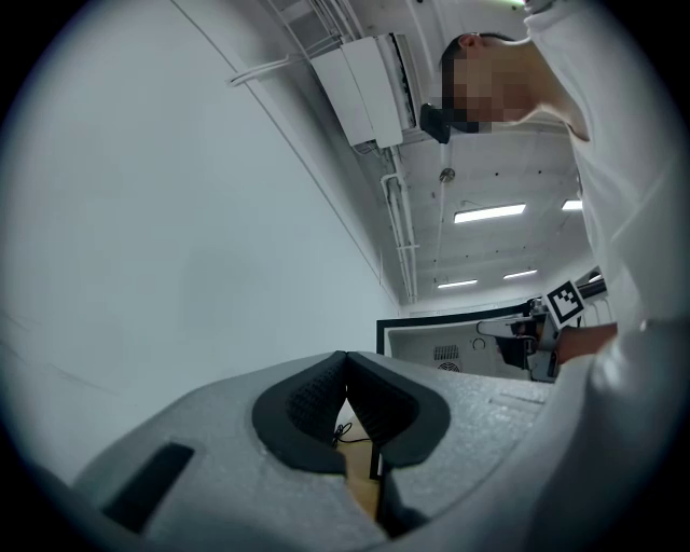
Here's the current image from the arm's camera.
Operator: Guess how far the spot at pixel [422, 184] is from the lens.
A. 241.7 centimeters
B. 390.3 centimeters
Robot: A
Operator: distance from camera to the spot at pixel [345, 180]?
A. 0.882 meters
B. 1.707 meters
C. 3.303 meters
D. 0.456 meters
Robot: B
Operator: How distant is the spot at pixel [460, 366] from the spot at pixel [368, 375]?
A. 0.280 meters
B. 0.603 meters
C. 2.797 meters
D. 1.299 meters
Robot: B
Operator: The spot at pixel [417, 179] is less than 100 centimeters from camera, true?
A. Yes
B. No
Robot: B
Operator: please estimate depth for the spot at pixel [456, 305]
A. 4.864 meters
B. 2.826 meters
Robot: A
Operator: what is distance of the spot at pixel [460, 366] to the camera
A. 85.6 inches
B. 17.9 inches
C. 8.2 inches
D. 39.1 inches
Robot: B
